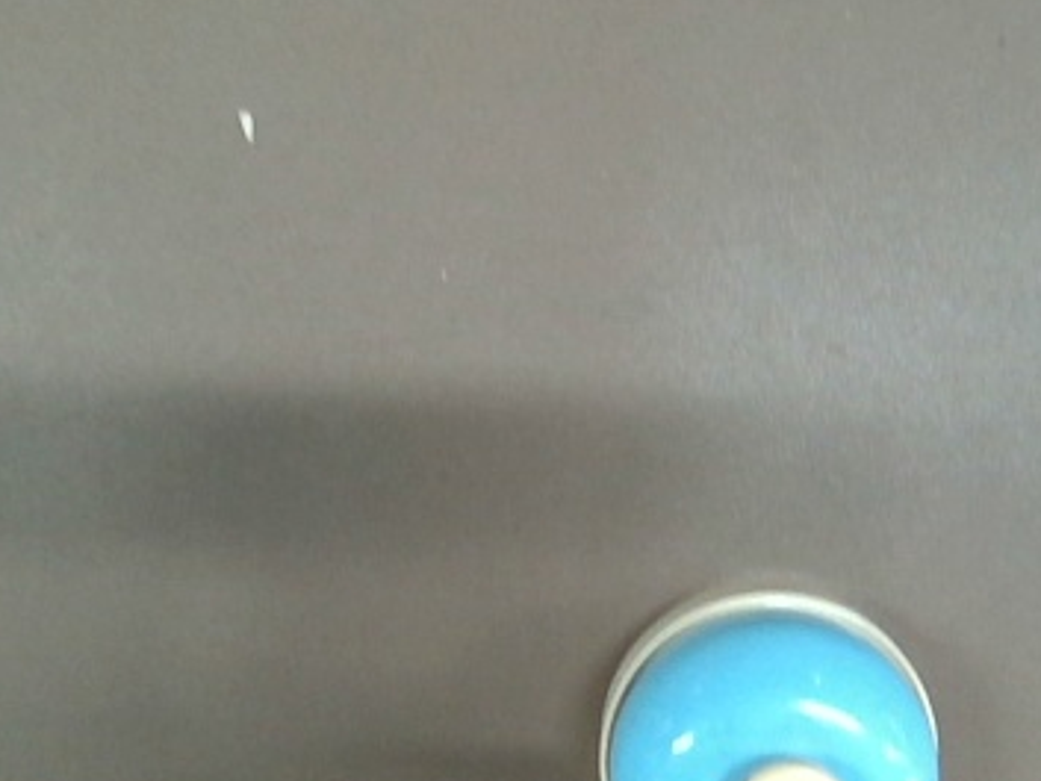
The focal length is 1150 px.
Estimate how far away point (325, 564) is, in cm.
21.9
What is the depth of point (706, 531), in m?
0.219
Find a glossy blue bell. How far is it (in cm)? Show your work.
Location: (771, 729)
Edges: (603, 766), (936, 766)
Size in pixels = 936 - 603 = 333 px
Physical size ≈ 5.8 cm
Depth = focal length · physical size / size in pixels = 1150 · 5.8 / 333 = 20.0 cm
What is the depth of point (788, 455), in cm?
21.8
